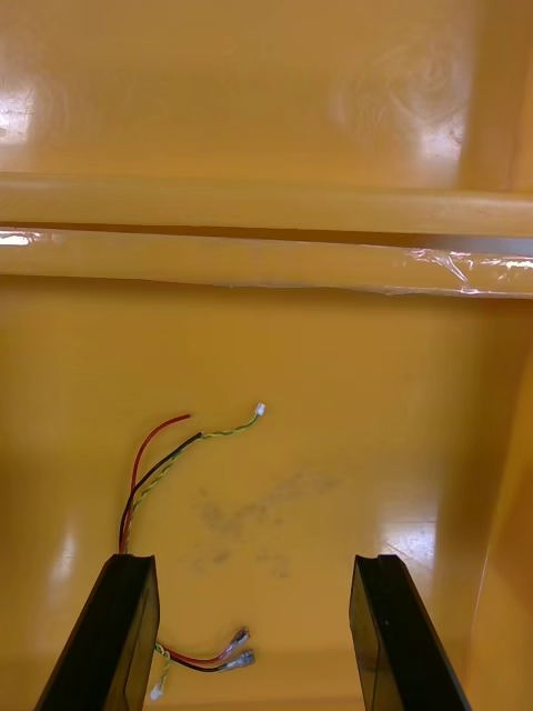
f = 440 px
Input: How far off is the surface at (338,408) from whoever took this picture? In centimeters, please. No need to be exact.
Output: Somewhere near 24 centimeters.
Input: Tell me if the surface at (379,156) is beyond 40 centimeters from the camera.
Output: no
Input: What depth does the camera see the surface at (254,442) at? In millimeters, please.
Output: 236 millimeters from the camera.
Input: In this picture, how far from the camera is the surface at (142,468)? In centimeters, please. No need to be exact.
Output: 23 centimeters.
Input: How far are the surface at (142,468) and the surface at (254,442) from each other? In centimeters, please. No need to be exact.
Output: Roughly 6 centimeters in a straight line.
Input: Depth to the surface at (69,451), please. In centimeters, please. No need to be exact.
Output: It's 23 centimeters away.
